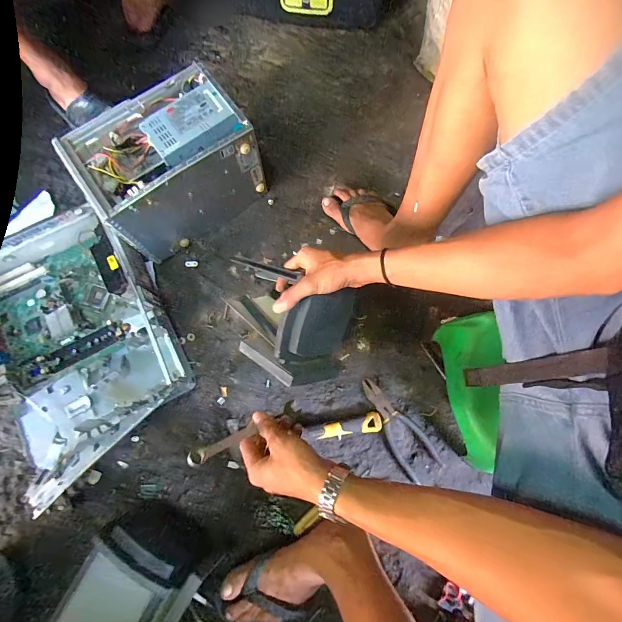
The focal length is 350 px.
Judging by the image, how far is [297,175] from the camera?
0.768 m

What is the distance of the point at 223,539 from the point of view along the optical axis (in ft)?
1.919

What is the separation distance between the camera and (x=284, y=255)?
2.345ft

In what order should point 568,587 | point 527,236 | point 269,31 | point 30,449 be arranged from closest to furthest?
point 568,587
point 527,236
point 30,449
point 269,31

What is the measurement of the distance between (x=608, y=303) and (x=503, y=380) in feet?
0.422

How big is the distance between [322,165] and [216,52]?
1.361 feet

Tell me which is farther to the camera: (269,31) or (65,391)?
(269,31)

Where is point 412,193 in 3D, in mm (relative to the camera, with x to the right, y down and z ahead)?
(152, -176, 522)

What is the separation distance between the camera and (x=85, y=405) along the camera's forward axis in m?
0.657

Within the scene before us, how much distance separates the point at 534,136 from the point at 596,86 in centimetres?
5.4

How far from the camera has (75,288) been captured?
0.697 metres

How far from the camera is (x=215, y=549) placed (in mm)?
573

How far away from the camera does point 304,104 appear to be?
0.798 meters

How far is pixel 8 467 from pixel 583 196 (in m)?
0.970

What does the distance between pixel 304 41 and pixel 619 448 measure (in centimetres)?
100.1

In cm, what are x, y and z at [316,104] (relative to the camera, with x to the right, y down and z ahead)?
(1.3, -47.5, 80.0)

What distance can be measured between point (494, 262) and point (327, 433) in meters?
0.413

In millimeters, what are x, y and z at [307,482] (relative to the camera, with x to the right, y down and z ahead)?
(-4, 183, 372)

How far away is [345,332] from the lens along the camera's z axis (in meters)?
0.684

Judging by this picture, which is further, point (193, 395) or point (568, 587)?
point (193, 395)

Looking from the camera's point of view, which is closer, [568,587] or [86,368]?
[568,587]

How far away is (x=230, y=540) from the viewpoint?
58.6 cm

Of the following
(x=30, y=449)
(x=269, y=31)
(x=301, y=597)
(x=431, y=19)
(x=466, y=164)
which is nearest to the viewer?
(x=466, y=164)
